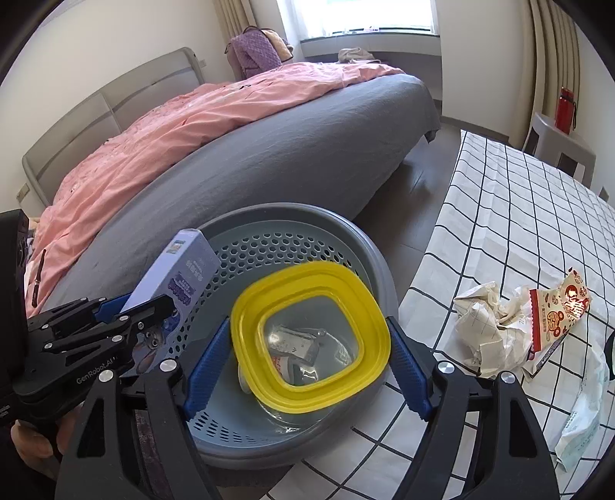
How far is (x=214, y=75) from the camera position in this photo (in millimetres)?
1680

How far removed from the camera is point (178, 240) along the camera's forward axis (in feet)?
0.618

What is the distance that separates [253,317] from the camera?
4.54 inches

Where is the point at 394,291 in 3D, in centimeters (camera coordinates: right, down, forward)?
(6.5, 2.5, 16.7)

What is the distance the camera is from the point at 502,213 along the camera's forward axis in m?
0.215

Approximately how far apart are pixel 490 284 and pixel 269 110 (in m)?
0.523

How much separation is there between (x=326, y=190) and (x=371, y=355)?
42.2 cm

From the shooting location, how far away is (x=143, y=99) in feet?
4.356

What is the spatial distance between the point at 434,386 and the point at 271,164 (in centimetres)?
38.1

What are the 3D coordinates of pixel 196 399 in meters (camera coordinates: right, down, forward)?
(-0.037, 0.047, 0.063)

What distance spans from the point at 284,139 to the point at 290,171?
6.7 cm

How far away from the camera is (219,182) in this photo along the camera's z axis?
13.19 inches

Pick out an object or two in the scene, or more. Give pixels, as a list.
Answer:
- yellow container [308, 339]

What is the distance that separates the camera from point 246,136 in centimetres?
40.3

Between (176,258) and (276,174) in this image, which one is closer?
(176,258)

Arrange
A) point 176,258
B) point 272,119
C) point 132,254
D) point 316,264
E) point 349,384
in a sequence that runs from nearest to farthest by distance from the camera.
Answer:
point 349,384 < point 316,264 < point 176,258 < point 132,254 < point 272,119

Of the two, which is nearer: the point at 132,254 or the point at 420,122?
the point at 132,254

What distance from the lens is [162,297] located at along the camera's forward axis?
0.145 metres
